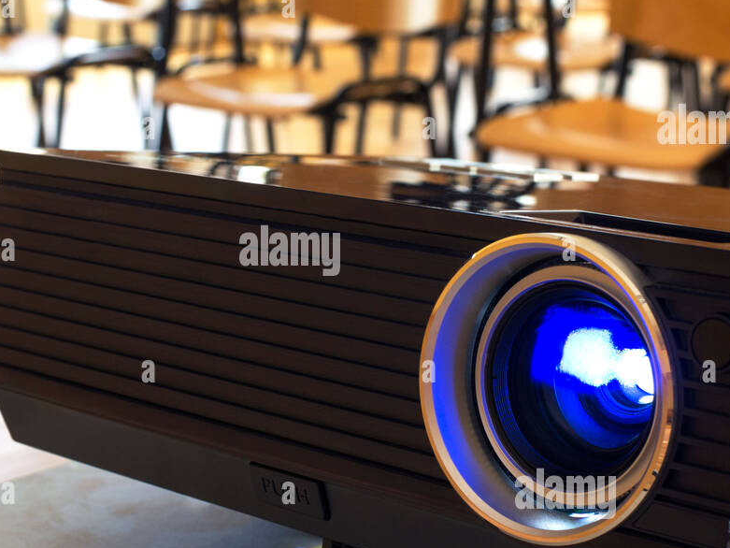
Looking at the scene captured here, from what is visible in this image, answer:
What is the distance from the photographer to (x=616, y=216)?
82 cm

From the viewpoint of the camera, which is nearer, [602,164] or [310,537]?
[310,537]

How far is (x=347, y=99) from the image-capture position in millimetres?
2415

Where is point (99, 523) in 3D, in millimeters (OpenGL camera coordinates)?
(-224, -210, -1148)

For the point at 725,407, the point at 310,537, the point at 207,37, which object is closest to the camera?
the point at 725,407

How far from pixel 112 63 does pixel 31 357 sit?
69.8 inches

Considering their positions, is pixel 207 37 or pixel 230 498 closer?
pixel 230 498

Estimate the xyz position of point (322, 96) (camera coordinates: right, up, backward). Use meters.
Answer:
(-0.08, 0.32, -2.48)

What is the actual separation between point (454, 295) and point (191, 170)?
0.85 ft

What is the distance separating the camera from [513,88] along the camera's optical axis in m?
5.91

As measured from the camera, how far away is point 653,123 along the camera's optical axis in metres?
2.26

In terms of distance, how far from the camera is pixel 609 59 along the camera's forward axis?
3.32 metres

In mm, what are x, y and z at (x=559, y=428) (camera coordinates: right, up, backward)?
(115, -92, -822)

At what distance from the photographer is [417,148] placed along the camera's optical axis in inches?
171

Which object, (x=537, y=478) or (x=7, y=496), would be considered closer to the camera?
(x=537, y=478)

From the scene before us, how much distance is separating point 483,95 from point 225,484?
169cm

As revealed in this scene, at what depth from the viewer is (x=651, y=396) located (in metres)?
0.79

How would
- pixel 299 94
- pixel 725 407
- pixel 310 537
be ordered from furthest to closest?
pixel 299 94, pixel 310 537, pixel 725 407

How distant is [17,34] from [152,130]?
2.91 ft

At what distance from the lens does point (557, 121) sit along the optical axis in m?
2.30

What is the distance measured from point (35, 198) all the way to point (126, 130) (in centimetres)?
365

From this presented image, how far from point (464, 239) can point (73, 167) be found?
0.34 meters

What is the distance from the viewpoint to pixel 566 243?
2.42ft
